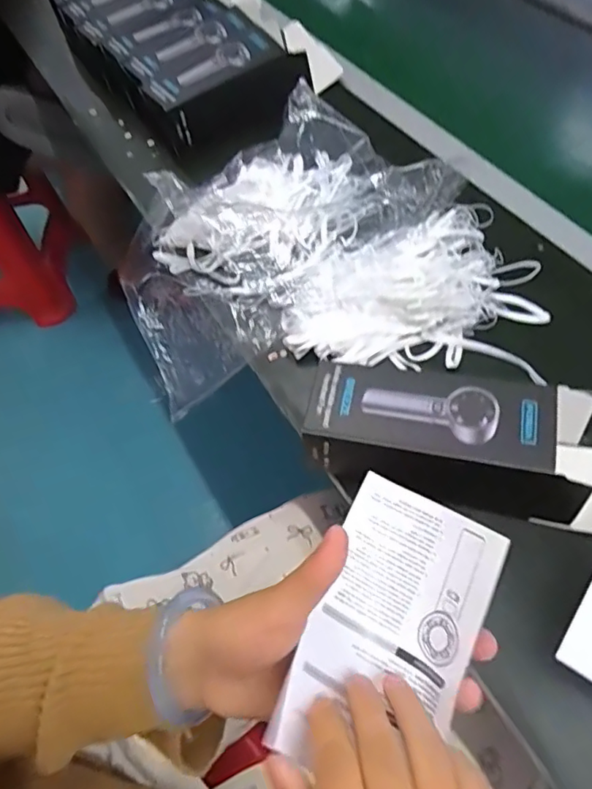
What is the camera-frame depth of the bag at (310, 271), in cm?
52.2
